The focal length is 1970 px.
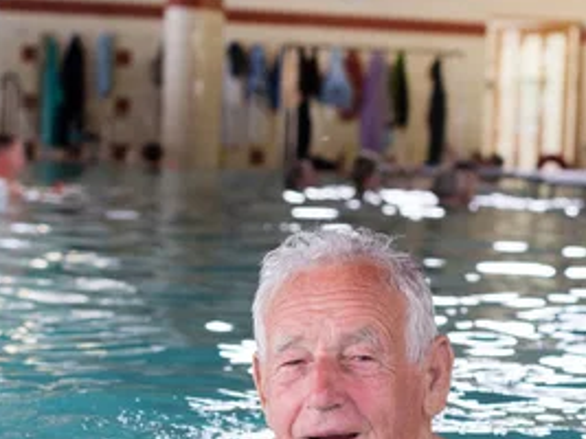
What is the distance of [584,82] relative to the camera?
29.0 metres

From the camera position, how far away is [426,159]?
28447 millimetres

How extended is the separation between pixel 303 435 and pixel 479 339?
4084 millimetres

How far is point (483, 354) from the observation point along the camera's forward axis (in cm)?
701

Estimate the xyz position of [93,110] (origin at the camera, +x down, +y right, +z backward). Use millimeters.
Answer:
(-1538, -2830, -28231)

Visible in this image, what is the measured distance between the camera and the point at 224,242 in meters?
12.2

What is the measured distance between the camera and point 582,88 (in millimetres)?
28997

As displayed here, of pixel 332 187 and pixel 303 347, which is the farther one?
pixel 332 187

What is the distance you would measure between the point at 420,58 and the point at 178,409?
23.2m

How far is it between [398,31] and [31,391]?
914 inches

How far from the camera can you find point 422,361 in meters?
3.50

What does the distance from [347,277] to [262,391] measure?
28cm

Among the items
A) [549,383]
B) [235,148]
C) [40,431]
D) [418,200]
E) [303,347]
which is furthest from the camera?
[235,148]

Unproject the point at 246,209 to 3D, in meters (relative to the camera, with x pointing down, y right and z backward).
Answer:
(-0.08, -0.37, -15.98)

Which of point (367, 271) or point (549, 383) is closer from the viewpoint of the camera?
point (367, 271)

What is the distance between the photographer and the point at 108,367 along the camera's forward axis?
6.46 meters

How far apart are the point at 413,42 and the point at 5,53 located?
5847 mm

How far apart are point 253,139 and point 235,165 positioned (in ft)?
1.50

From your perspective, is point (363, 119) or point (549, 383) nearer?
point (549, 383)

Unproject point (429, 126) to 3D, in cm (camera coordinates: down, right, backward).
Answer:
(-135, 196, -2839)

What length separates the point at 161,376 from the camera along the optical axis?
6.30 meters

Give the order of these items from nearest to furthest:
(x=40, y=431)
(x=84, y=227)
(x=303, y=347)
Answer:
(x=303, y=347), (x=40, y=431), (x=84, y=227)

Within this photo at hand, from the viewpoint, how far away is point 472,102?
2886cm
